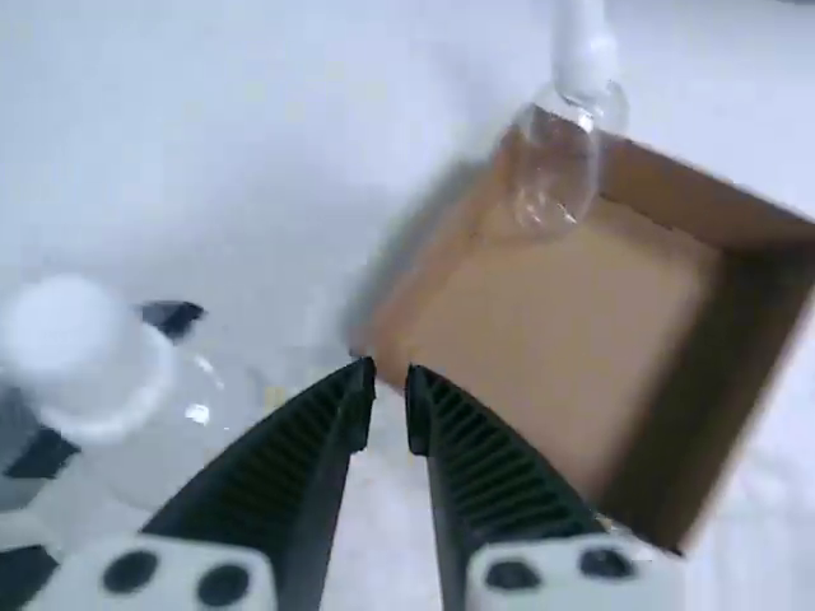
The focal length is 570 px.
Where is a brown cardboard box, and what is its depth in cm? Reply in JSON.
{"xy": [624, 340], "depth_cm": 30.7}
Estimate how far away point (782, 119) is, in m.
0.35
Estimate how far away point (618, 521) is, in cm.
28.1
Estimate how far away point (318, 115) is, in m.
0.36
